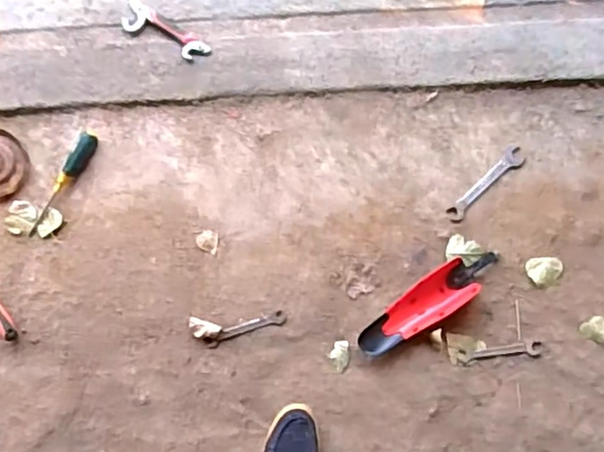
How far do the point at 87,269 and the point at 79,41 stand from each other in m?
0.41

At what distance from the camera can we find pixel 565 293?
1072mm

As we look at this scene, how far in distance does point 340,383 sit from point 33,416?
1.879ft

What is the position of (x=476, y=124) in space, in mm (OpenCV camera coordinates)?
(322, -185, 1131)

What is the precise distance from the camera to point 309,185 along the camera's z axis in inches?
44.76

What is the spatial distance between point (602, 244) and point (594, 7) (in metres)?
0.43

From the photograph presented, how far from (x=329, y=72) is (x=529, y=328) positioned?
583 mm

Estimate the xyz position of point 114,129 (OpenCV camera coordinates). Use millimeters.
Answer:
(-338, -173, 1171)

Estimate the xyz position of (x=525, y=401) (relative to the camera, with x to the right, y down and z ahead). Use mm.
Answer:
(404, 317, 1061)

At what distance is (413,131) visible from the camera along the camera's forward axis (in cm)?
112.9

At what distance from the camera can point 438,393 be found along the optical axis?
1.08 metres

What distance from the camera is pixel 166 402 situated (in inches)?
44.99

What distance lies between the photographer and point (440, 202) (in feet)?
3.66

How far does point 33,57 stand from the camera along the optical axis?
118.4 centimetres

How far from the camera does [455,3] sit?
1.13 m

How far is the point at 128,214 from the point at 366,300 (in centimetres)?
46.9

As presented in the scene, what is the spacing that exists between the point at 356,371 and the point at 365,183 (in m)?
0.35

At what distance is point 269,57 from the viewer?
3.767 ft
